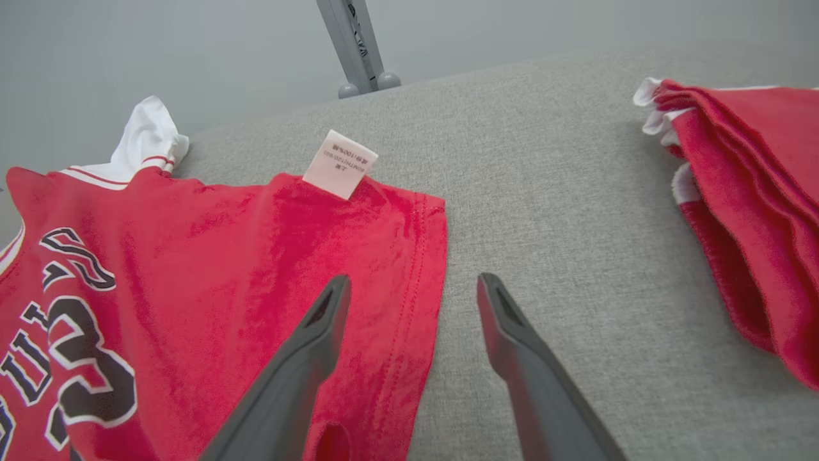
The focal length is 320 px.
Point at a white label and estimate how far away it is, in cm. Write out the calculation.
Pixel: (340, 164)
Edge pixels: (326, 191), (354, 141)
Span in pixels = √((354 − 326)² + (191 − 141)²) = 57 px
True span ≈ 3.0 cm
Depth = focal length × true span / span in pixels = 320 × 3.0 / 57 = 16.8 cm
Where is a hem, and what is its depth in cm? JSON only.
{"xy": [422, 269], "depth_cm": 15.1}
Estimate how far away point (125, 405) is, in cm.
13.3
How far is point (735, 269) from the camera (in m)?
0.119
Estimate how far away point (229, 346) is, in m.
0.140
